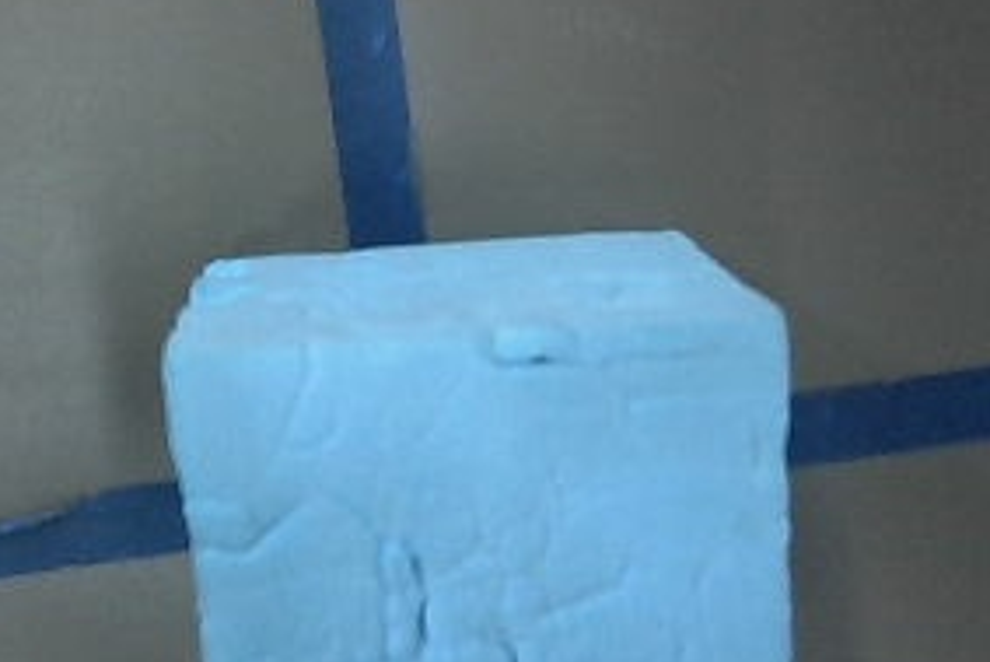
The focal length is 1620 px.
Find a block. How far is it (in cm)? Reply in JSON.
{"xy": [484, 471], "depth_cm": 15.0}
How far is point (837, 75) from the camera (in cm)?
20.2
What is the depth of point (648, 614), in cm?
15.1
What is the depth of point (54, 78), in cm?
20.0
